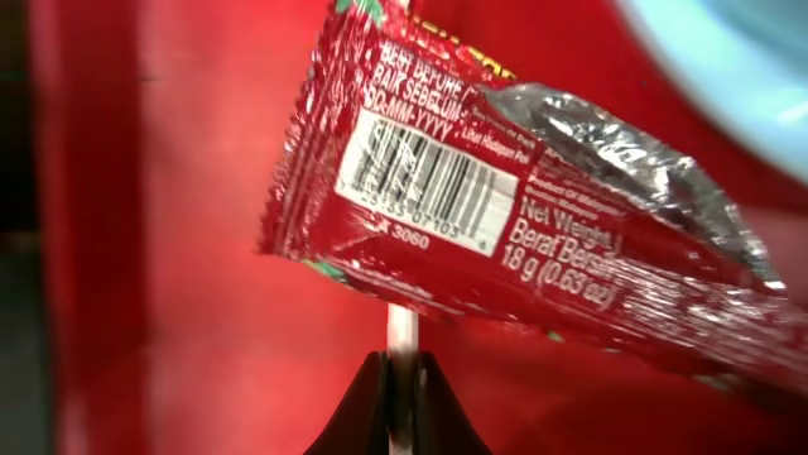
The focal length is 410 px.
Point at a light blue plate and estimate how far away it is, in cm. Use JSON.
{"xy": [734, 61], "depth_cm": 9.2}
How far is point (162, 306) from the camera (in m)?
0.117
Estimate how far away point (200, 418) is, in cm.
12.0
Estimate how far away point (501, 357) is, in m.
0.109
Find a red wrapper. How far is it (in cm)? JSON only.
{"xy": [472, 196], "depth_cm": 9.2}
